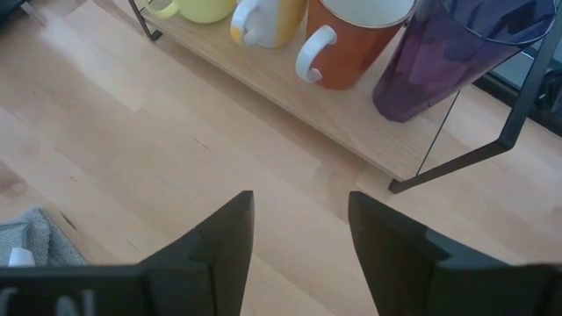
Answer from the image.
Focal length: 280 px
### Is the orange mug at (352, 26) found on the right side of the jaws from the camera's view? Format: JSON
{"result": true}

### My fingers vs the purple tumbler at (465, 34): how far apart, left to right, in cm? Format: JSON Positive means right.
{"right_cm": 12.9}

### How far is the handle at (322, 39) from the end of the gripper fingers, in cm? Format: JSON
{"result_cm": 18.9}

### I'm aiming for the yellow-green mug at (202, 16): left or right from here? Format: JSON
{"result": "left"}

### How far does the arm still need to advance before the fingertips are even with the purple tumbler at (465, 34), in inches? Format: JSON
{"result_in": 5.3}

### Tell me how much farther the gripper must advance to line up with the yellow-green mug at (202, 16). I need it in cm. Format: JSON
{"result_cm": 30.1}

